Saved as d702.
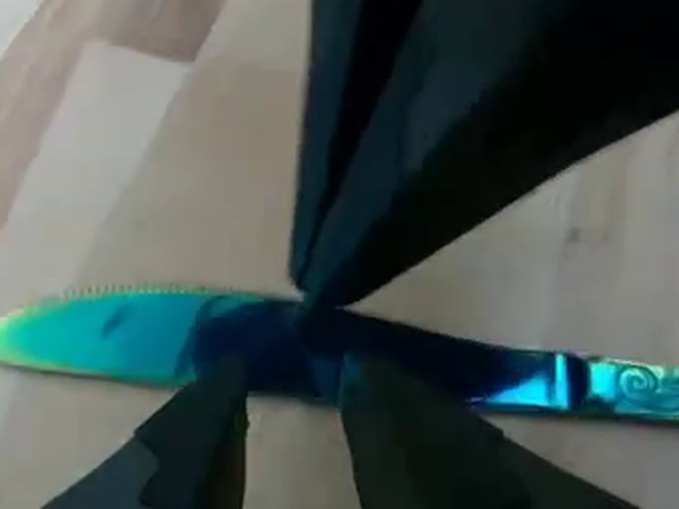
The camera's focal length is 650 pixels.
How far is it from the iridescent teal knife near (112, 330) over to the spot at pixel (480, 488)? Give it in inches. 3 inches
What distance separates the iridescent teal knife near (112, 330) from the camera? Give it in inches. 5 inches
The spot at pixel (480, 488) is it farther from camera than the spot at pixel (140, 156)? no
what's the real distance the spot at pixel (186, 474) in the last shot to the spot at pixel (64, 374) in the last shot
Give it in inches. 3 inches
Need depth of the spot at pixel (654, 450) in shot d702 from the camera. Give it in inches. 5 inches
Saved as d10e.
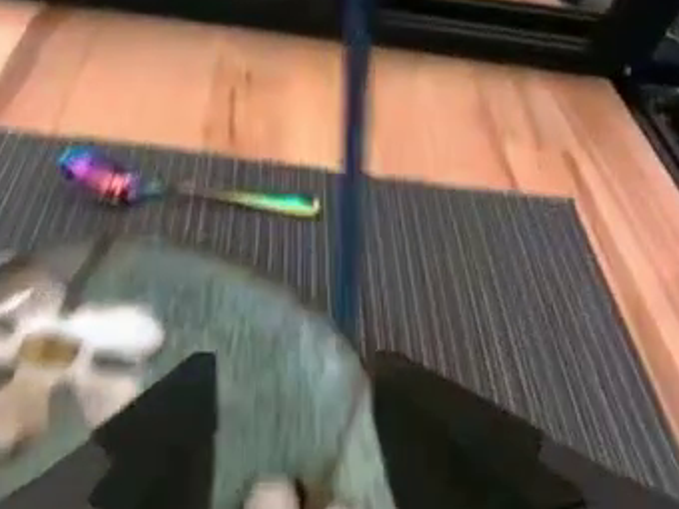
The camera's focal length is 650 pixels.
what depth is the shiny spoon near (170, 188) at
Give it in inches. 14 inches
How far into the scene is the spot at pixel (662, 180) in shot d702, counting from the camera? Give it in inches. 6 inches
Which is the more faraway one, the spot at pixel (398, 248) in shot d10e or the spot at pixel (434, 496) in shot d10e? the spot at pixel (398, 248) in shot d10e
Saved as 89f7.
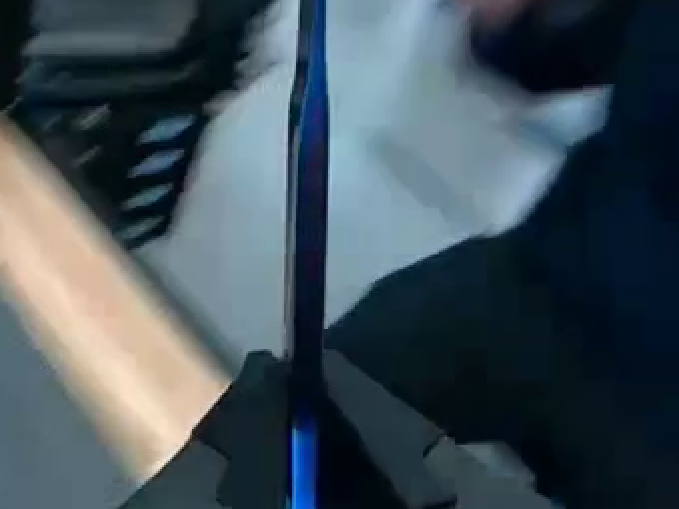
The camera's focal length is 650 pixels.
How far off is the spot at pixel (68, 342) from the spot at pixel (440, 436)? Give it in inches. 13 inches
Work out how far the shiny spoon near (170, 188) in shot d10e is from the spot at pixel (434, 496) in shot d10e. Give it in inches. 11 inches
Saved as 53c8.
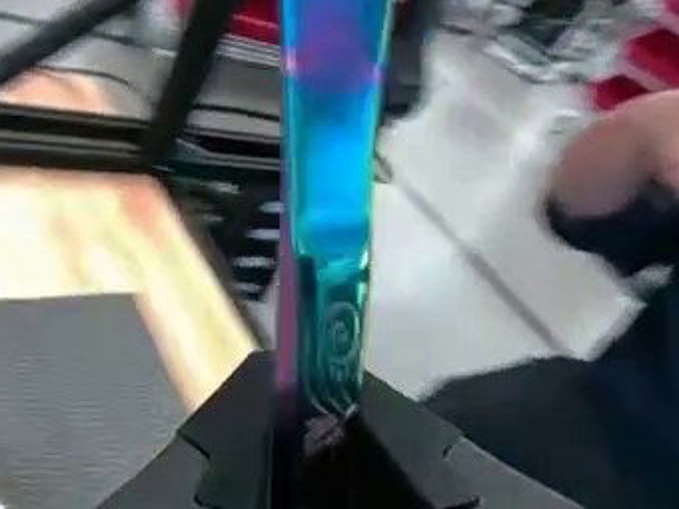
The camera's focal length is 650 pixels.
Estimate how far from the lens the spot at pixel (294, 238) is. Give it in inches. 3 inches
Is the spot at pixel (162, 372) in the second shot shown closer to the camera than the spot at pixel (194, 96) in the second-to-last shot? yes
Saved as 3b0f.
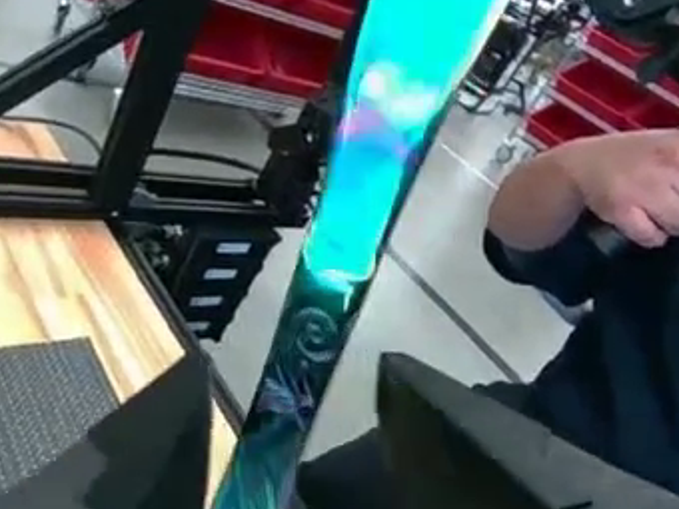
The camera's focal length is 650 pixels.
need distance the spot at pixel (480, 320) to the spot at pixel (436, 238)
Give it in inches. 23 inches
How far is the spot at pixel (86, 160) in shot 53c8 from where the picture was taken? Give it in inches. 22 inches
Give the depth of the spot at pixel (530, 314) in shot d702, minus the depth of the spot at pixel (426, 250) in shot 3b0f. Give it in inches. -107 inches
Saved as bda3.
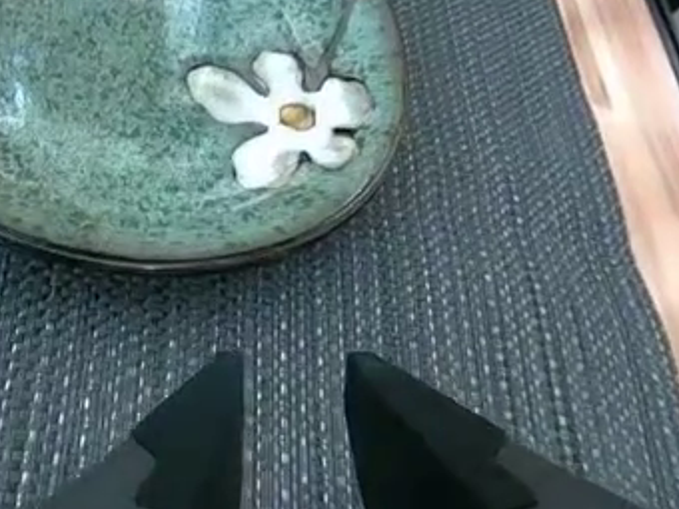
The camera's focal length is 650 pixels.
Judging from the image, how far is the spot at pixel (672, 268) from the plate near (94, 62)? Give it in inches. 11 inches
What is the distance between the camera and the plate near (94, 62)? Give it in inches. 8 inches
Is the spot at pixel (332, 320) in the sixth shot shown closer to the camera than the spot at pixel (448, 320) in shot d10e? yes
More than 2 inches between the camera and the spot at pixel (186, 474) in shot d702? yes
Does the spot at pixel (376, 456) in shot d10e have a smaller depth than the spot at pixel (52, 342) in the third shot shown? yes
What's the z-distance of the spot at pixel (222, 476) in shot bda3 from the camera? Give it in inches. 3 inches
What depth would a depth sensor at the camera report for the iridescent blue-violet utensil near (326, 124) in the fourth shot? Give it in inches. 3 inches
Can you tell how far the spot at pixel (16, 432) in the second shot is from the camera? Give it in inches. 8 inches
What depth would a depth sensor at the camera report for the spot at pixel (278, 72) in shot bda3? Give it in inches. 10 inches
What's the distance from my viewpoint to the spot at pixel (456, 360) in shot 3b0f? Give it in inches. 90 inches
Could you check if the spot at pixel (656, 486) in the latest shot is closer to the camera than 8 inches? no
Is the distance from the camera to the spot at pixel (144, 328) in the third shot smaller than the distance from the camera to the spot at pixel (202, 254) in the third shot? yes
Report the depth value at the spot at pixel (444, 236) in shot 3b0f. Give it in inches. 121 inches
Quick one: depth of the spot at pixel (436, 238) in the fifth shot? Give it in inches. 119 inches
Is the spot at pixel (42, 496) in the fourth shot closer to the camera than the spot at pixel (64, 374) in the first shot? no
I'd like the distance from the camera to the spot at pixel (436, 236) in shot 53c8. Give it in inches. 103 inches
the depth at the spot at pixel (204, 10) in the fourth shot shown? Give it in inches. 21 inches
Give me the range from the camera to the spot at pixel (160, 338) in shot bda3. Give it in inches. 7 inches
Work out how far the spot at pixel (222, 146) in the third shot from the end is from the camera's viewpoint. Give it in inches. 27 inches
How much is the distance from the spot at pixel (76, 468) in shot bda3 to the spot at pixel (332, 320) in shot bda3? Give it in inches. 4 inches
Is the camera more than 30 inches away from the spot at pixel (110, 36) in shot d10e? no
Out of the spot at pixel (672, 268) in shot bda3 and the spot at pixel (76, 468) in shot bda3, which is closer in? the spot at pixel (76, 468) in shot bda3
